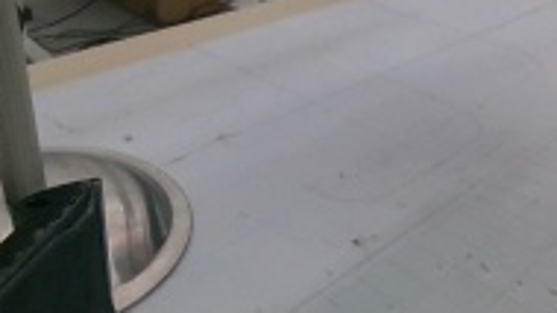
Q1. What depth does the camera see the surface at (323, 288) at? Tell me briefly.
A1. The z-distance from the camera to the surface at (323, 288) is 273mm.

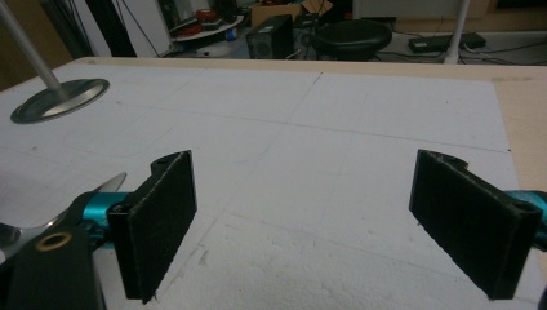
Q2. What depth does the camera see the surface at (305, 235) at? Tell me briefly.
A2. The z-distance from the camera to the surface at (305, 235) is 191mm.

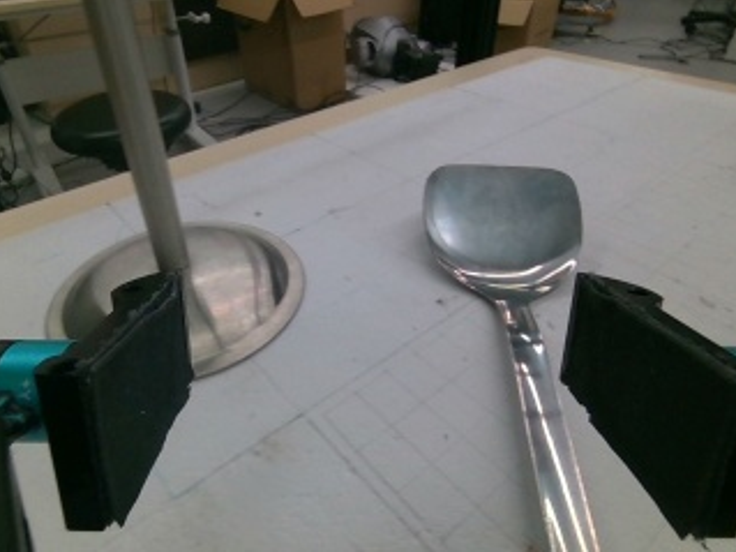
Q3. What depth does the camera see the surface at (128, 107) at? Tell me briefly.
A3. The z-distance from the camera to the surface at (128, 107) is 221mm.

